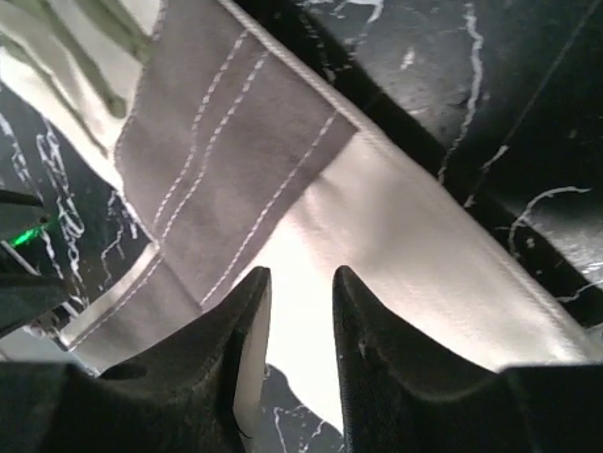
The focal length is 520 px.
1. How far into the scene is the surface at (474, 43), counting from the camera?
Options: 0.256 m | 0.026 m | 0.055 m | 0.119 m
0.119 m
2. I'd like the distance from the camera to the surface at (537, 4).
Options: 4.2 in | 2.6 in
4.2 in
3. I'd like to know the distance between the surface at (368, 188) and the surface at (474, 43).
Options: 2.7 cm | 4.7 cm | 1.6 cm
4.7 cm
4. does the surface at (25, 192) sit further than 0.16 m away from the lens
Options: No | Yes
Yes
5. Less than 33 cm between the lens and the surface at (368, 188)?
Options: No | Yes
Yes
